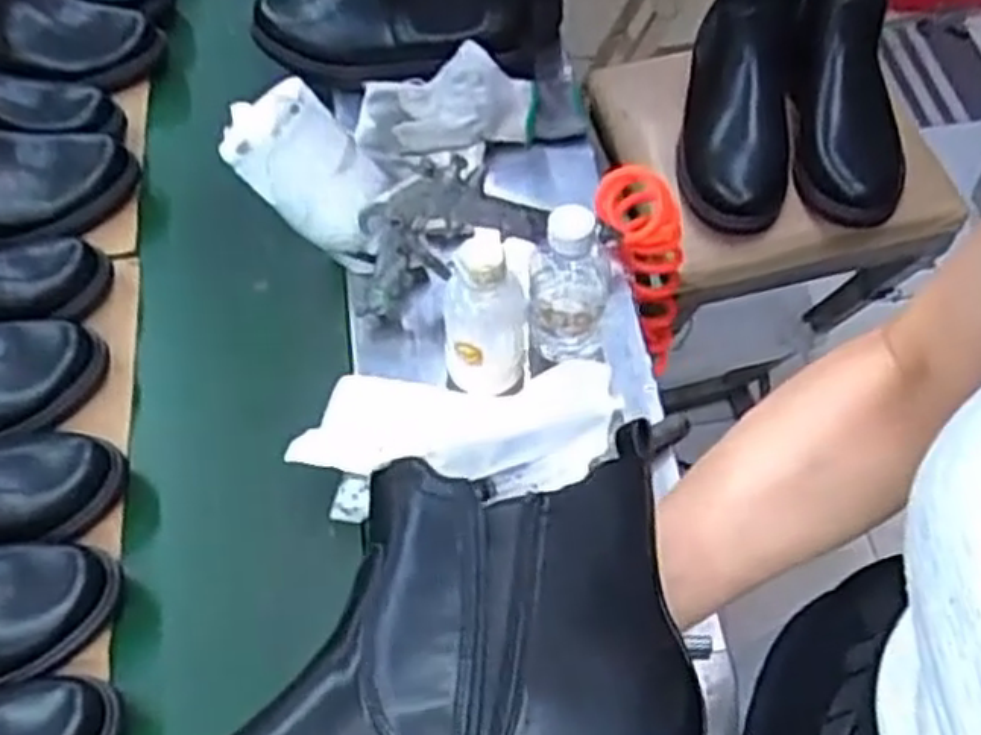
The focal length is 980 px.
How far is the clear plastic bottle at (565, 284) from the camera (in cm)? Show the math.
Opposite edges: (567, 204), (567, 361)
True size ≈ 11.6 cm
Size in pixels = 361 - 204 = 157 px
Depth = focal length × true size / size in pixels = 980 × 11.6 / 157 = 72.4 cm
